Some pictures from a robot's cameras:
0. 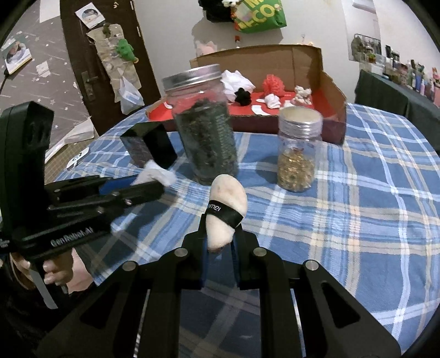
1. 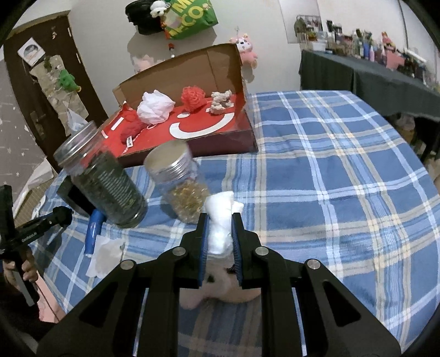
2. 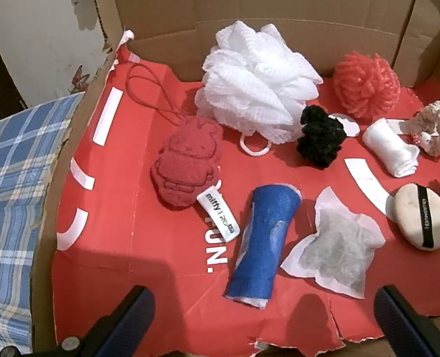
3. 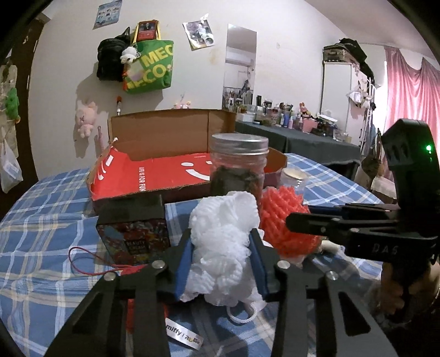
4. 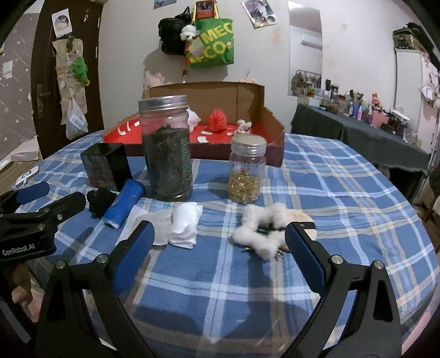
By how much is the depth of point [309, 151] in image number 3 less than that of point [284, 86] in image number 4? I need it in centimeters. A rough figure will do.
20 cm
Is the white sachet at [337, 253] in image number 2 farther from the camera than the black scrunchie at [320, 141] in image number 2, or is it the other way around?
the black scrunchie
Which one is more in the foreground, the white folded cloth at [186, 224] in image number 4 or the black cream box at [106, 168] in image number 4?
the white folded cloth
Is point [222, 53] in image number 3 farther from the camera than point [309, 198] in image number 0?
yes
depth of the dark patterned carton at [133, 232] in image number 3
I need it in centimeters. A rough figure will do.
13 cm
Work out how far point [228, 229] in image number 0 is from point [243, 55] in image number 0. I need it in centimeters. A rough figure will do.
46 cm
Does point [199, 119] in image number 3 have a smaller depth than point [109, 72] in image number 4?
yes
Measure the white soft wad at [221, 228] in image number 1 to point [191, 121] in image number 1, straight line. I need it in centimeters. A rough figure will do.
28 cm
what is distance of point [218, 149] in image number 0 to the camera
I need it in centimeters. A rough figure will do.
17 cm
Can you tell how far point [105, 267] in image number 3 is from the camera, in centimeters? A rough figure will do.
14 cm
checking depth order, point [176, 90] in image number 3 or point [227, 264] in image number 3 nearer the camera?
point [227, 264] in image number 3
